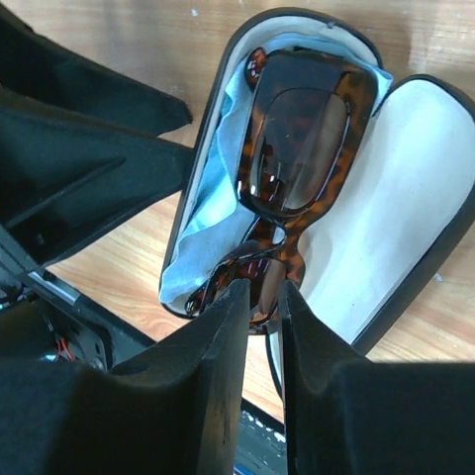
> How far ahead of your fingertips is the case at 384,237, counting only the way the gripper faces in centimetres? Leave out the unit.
3.3
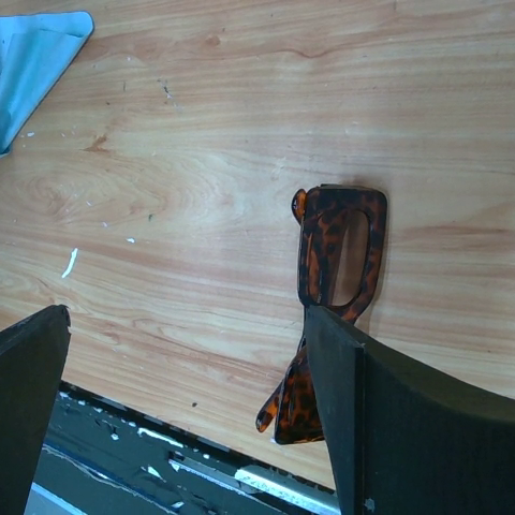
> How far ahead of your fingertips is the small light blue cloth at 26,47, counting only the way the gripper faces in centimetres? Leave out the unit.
25.0
